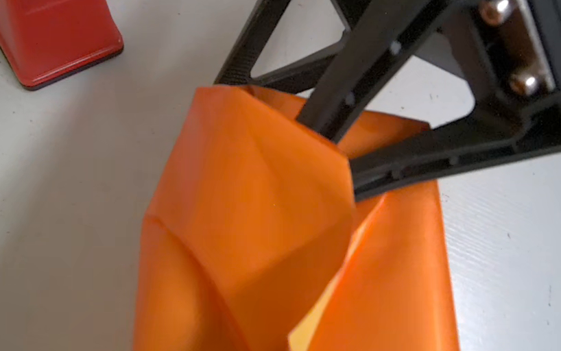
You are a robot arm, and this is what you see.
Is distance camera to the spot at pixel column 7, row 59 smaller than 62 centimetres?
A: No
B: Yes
B
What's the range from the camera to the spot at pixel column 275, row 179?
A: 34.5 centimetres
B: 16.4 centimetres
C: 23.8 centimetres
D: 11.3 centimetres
D
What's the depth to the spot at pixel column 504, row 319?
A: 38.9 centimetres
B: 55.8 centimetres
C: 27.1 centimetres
C
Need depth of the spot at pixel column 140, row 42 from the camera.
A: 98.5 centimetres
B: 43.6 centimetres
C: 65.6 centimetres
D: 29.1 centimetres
D
